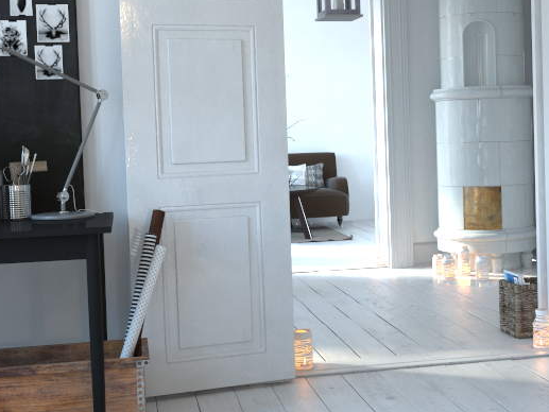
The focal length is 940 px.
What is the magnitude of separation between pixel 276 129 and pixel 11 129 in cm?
105

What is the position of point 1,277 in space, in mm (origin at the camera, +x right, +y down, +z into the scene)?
(-1085, 284, 3829)

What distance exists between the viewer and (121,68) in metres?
3.68

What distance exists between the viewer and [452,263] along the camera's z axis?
21.2 ft

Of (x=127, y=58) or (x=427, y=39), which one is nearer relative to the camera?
(x=127, y=58)

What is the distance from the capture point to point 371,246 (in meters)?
8.62

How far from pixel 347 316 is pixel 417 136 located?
2.27 metres

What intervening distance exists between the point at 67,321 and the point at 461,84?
3.84 meters

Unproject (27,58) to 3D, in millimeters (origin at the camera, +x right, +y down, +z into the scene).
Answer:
(-890, -531, 3433)

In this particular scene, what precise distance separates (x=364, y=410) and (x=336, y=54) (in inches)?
314

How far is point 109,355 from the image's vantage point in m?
3.61

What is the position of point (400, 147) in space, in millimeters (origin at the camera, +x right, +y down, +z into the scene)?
(964, -449, 7124)

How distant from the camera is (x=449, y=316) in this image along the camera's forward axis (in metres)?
5.22

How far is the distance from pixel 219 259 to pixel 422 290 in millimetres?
2598

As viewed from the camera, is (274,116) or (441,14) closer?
(274,116)

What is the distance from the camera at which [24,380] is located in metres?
3.27

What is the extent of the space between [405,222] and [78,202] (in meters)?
3.82

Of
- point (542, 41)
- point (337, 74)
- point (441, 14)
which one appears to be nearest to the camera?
point (542, 41)

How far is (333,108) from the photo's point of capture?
36.5 feet

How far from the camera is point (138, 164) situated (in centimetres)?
371

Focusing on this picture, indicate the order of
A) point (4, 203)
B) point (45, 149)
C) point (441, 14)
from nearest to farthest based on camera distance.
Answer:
1. point (4, 203)
2. point (45, 149)
3. point (441, 14)

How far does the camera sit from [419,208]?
285 inches
